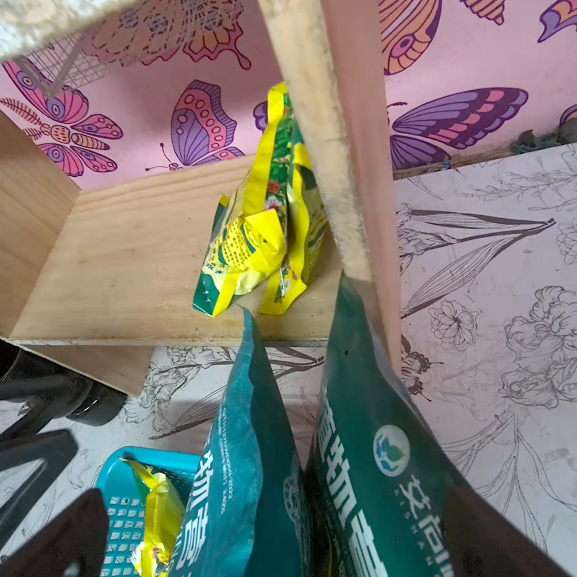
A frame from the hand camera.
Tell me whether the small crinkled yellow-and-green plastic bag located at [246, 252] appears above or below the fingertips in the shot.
Above
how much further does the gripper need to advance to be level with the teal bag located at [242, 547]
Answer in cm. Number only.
2.9
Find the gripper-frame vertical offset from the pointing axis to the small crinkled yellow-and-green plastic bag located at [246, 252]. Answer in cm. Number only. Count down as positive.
-2.2
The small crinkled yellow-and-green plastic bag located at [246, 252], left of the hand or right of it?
left
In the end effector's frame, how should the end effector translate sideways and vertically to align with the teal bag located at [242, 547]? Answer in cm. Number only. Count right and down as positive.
(-1.6, 6.3)
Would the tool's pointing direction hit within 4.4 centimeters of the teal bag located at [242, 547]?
No
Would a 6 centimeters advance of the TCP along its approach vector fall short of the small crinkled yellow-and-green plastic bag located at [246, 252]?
Yes
